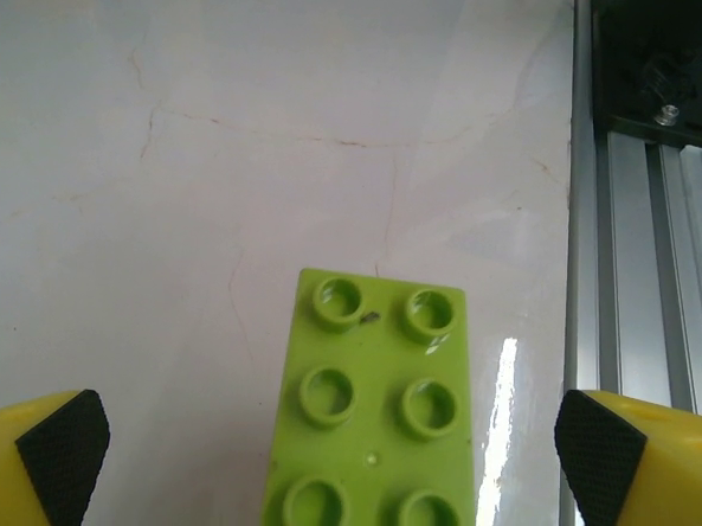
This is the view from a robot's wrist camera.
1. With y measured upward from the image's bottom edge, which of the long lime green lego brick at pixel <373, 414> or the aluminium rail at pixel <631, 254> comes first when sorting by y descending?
The aluminium rail.
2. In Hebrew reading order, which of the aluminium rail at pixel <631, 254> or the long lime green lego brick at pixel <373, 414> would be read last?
The long lime green lego brick.
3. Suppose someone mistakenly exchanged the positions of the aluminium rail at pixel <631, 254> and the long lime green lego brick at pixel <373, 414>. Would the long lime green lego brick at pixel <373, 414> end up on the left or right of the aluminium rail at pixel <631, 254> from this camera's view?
Right.
